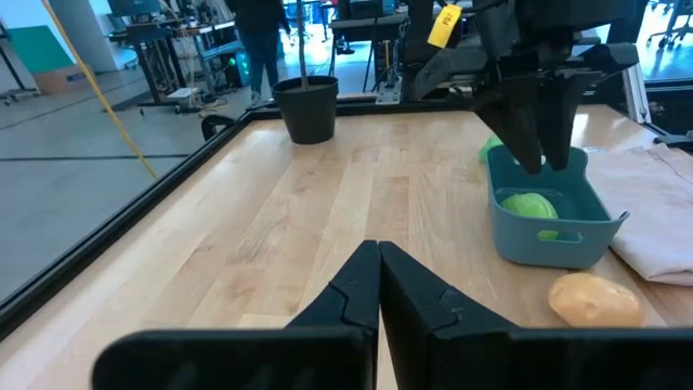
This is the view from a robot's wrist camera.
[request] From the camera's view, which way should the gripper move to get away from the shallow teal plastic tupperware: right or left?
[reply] Left
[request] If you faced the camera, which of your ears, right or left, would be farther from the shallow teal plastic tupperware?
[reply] Right
